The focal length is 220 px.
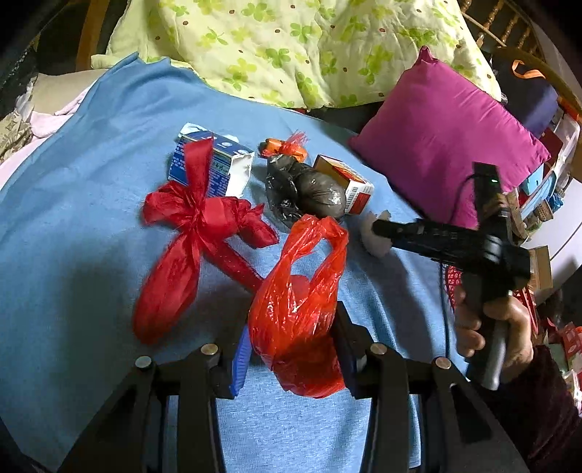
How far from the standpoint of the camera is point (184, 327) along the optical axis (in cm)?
14.4

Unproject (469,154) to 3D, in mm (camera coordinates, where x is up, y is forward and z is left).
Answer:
(188, 304, -350)

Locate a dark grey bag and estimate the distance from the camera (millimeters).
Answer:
(309, 193), 229 millimeters

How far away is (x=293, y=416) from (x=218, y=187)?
0.705 ft

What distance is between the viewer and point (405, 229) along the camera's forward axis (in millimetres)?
190

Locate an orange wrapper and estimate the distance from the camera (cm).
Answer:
(287, 147), 31.0 cm

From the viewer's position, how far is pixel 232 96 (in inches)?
19.79

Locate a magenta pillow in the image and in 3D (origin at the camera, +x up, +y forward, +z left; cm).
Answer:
[447,134], at (23.1, 32.0, -31.4)

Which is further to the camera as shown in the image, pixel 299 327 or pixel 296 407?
pixel 296 407

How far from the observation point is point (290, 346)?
0.10 meters

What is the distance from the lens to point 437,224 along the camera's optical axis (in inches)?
6.35

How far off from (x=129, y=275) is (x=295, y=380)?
0.498 ft

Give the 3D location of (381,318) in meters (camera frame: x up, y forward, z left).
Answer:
(-0.070, 0.211, -0.094)

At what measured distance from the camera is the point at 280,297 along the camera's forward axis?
10.1cm

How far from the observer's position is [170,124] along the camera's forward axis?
297 millimetres

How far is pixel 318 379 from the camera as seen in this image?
0.10 meters

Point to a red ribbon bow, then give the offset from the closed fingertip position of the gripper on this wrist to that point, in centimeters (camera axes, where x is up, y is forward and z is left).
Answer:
[196,218], offset (6.2, 4.9, 8.1)

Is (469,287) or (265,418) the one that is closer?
(265,418)

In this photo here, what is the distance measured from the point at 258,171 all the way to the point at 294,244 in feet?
0.69

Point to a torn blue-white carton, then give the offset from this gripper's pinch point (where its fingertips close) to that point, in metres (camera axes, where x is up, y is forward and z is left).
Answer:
(218, 163), offset (0.121, 0.072, 0.072)

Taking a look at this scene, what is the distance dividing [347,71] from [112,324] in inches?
35.35

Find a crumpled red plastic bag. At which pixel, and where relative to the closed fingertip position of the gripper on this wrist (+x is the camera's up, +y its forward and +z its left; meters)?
[298,309], offset (0.008, -0.031, -0.004)

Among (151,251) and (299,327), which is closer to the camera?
(299,327)
